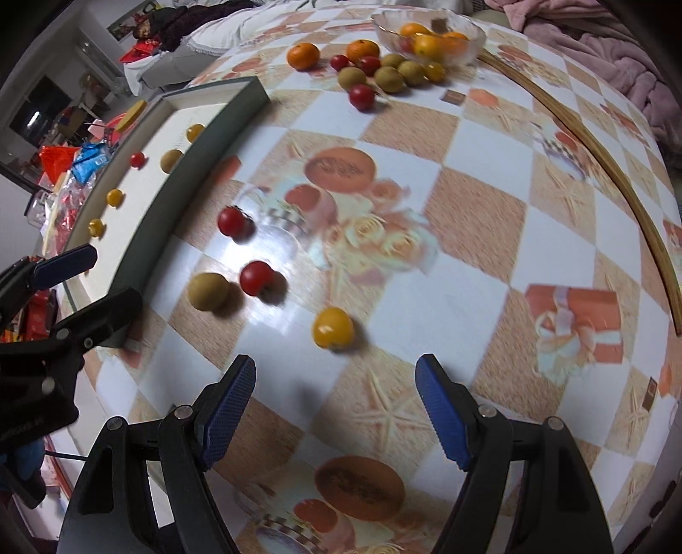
width (the yellow cherry tomato at [332, 327]): 2 cm
width of the red cherry tomato at [256, 275] in scene: 2 cm
measured depth of the yellow cherry tomato at [332, 327]: 13 cm
real distance the yellow cherry tomato at [332, 327] to the red cherry tomato at [256, 275]: 5 cm
the red cherry tomato at [256, 275] range from camera: 14 cm
